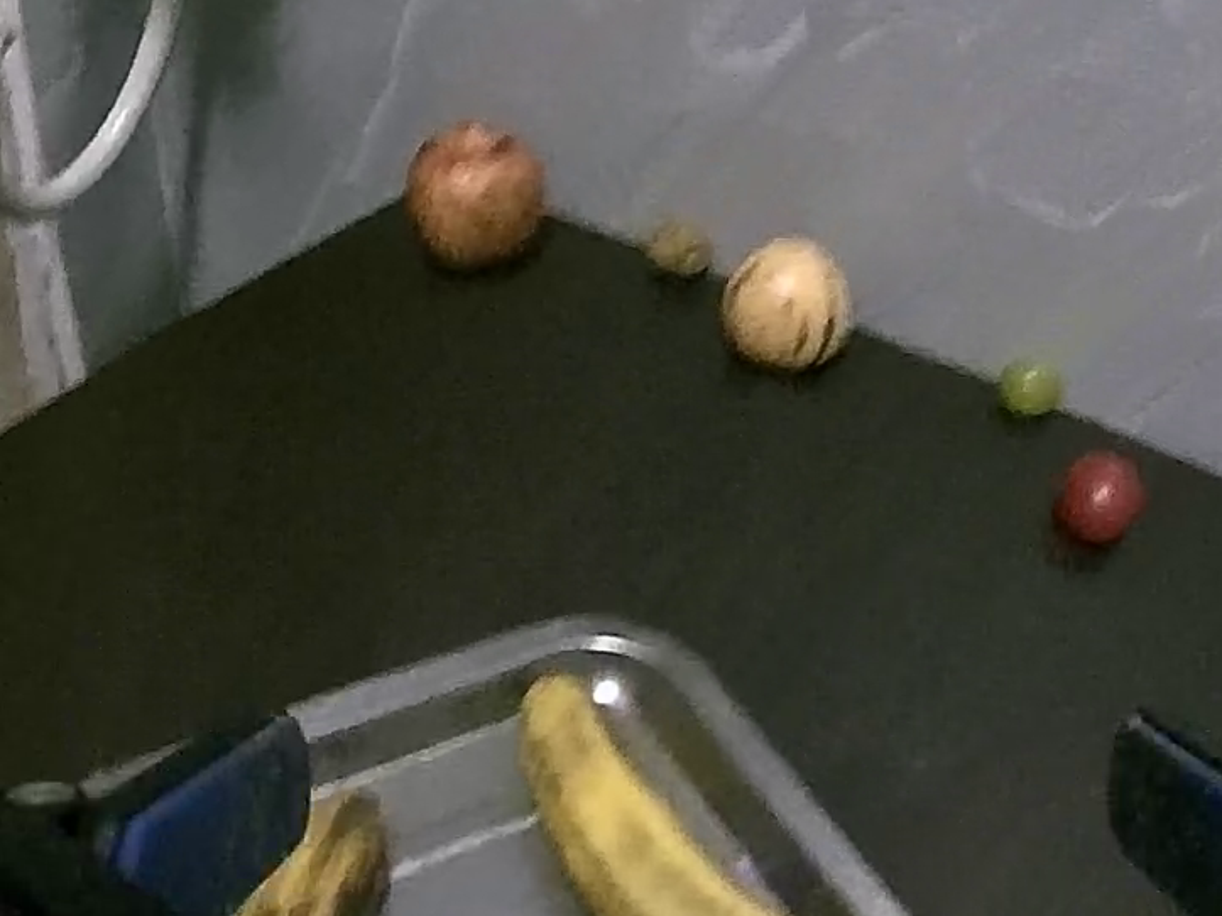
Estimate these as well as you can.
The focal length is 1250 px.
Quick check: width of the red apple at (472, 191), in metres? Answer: Maybe 0.062 metres.
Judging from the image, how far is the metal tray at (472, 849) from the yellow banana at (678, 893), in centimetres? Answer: approx 7.0 centimetres
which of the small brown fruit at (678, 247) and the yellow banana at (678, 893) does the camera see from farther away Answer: The small brown fruit sits farther back.
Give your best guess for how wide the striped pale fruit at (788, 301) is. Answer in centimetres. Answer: Best guess: 5.3 centimetres.
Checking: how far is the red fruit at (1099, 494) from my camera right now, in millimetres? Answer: 431 millimetres or so.
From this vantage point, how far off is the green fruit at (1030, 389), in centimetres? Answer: 49.3 centimetres.
